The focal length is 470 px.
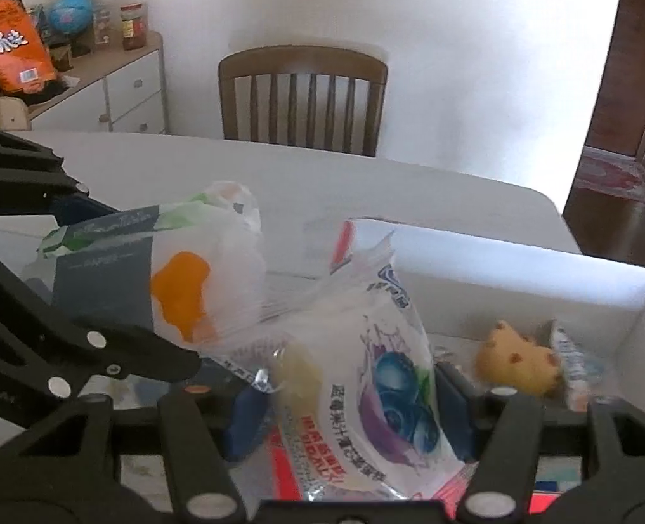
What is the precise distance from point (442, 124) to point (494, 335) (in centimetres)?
94.2

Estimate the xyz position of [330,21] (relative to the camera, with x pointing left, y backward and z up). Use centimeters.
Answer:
(-1.4, -104.2, 59.8)

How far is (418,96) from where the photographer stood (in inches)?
44.05

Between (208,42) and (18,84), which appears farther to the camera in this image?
(208,42)

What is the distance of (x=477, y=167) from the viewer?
120.9 centimetres

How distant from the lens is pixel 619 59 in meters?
2.041

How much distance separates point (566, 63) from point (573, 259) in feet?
3.053

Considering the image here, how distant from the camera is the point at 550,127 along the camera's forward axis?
1.083 metres

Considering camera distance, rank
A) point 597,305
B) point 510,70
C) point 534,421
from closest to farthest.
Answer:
1. point 534,421
2. point 597,305
3. point 510,70

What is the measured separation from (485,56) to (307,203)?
29.66 inches

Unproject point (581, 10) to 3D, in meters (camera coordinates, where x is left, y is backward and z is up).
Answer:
(-0.625, -0.870, 0.611)

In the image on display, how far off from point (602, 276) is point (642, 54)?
103.12 inches

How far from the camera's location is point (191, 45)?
1143mm

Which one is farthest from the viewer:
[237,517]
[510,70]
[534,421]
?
[510,70]

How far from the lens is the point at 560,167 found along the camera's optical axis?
1.146m

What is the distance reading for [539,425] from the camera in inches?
2.88

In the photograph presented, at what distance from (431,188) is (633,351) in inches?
14.21

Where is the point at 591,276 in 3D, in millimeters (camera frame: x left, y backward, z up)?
(-204, -308, -13)

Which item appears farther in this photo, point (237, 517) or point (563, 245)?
point (563, 245)

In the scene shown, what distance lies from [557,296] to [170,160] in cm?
54.1

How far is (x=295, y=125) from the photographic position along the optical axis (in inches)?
46.87

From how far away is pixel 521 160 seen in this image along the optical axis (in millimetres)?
1166

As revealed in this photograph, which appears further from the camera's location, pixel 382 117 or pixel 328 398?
pixel 382 117
